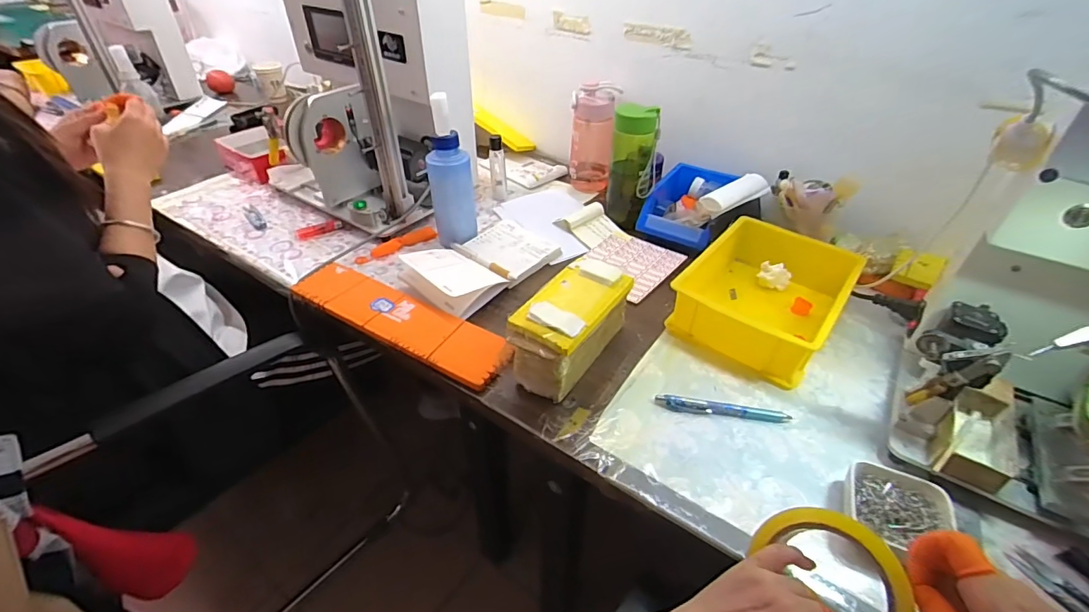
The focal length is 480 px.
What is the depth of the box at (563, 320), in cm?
57.1
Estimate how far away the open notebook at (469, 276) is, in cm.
73.7
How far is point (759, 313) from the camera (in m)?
0.594
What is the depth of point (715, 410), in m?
0.528
